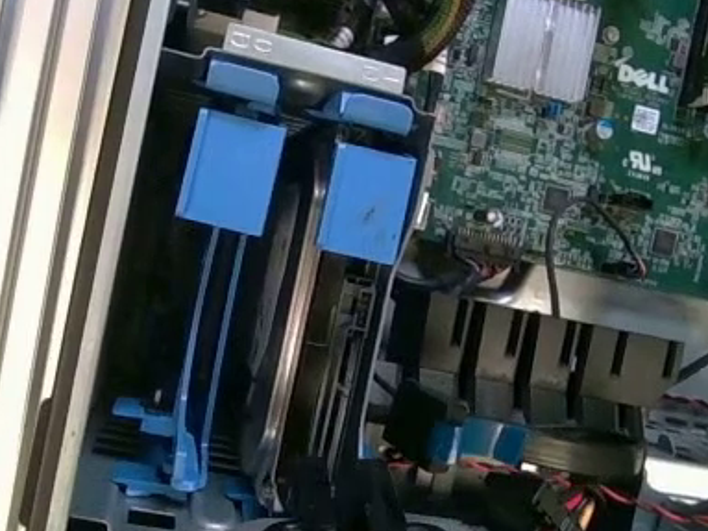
> In the actual world, point (494, 26) is how far from point (524, 439)? Reply in plain English.
The distance from point (494, 26) to point (524, 439) is 18.1 centimeters.
> In the actual world, point (446, 395) is how far from point (337, 165)? Reply in plain English.
The distance from point (446, 395) to point (337, 165) is 10.6 centimeters.
> In the actual world, point (143, 463) is how far from point (697, 126)? Reply in plain English.
The distance from point (143, 463) to point (697, 126) is 29.5 centimeters.
> If you measured from the camera, would point (143, 463) or point (446, 395) be closer? Reply in plain English.
Of point (143, 463) and point (446, 395), nearest the camera position is point (143, 463).
> nearer the camera? point (337, 165) or point (524, 439)
Reply in plain English.
Of point (337, 165) and point (524, 439), the lower depth value goes to point (337, 165).
> Along the viewing direction, how far away is point (697, 126)? Reply in plain English.
Measured from the camera, point (697, 126) is 35.6 centimeters away.
> Depth estimate for point (207, 52), please. Reply in plain English.
The estimated depth of point (207, 52) from the camera is 16.7 centimeters.
> I want to know how far point (494, 26) is from the camera. Reply in plain English.
The camera sees point (494, 26) at a depth of 32.3 centimeters.
